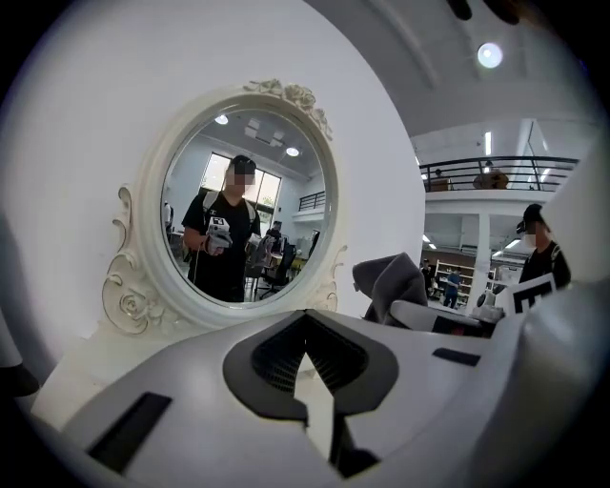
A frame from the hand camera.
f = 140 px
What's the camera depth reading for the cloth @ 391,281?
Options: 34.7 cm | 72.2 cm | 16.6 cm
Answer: 16.6 cm
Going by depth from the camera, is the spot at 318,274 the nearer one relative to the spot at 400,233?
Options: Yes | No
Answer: Yes
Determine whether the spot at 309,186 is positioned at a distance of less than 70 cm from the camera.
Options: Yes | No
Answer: Yes
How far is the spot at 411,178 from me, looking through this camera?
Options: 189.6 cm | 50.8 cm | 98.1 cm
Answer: 98.1 cm
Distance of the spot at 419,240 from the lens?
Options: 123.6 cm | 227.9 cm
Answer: 123.6 cm
